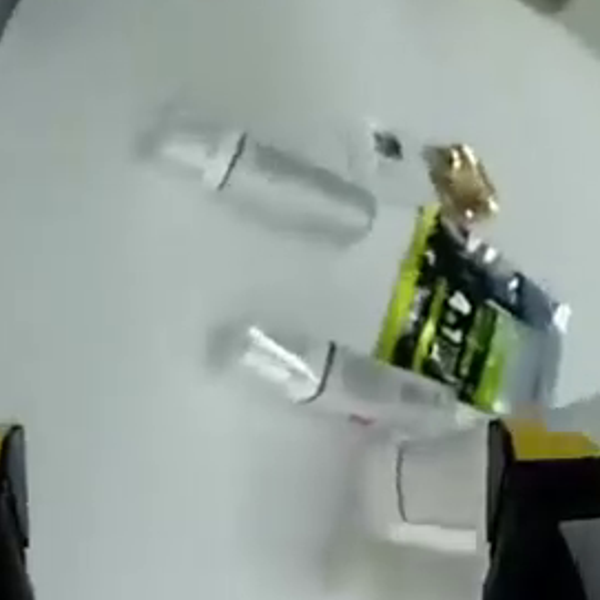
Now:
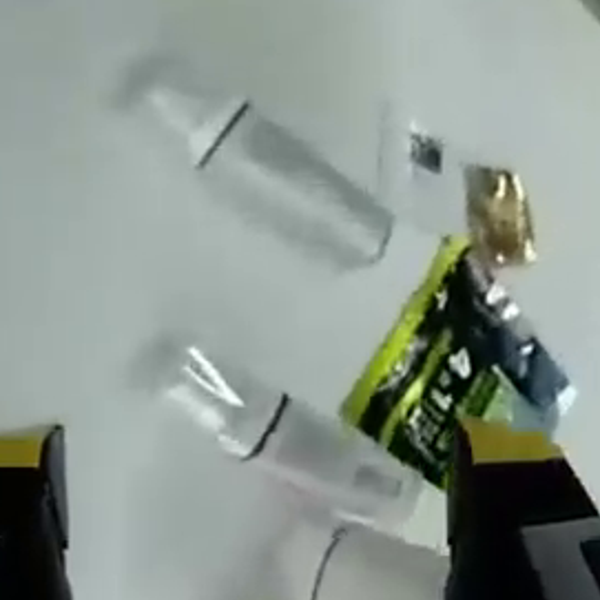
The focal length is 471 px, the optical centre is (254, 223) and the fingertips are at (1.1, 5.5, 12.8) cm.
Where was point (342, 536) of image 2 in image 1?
[405, 452]
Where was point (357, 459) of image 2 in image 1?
[400, 379]
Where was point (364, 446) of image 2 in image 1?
[402, 373]
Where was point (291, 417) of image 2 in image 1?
[339, 361]
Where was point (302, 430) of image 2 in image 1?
[351, 369]
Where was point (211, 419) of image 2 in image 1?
[279, 374]
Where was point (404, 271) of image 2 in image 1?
[392, 239]
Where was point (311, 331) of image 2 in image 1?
[333, 295]
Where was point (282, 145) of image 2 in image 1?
[278, 159]
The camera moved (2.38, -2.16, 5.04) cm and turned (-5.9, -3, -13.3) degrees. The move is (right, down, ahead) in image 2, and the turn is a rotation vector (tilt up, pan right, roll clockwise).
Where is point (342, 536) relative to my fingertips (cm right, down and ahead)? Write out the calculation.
In image 1: (405, 452)
Lens distortion: too large to triangulate
Estimated depth ≈ 14.5 cm
Right of the camera ≈ 3.3 cm
Down from the camera ≈ 11.7 cm
From the fingertips = (right, down, depth) - fingertips = (3.3, 11.7, 14.5) - (1.1, 5.5, 12.8) = (2.2, 6.2, 1.7) cm
Is that point where the fingertips would close? no
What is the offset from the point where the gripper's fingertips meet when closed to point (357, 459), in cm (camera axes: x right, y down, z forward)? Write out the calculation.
In image 1: (400, 379)
Lens distortion: too large to triangulate
Estimated depth ≈ 16.2 cm
Right of the camera ≈ 4.0 cm
Down from the camera ≈ 9.1 cm
From the fingertips = (right, down, depth) - fingertips = (4.0, 9.1, 16.2) - (1.1, 5.5, 12.8) = (2.9, 3.6, 3.4) cm
Is that point where the fingertips would close? no
